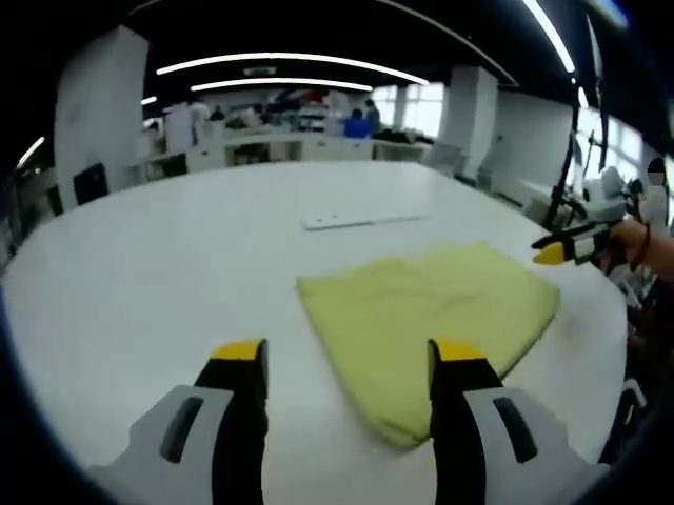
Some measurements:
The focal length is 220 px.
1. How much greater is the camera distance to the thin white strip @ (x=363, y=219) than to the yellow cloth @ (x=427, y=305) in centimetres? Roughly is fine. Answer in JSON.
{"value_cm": 19}
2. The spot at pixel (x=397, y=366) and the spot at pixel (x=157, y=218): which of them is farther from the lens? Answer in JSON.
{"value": "spot at pixel (x=157, y=218)"}
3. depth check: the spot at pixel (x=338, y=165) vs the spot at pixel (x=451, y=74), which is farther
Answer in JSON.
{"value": "spot at pixel (x=451, y=74)"}
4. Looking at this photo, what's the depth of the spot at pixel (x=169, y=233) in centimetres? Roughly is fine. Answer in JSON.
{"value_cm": 33}
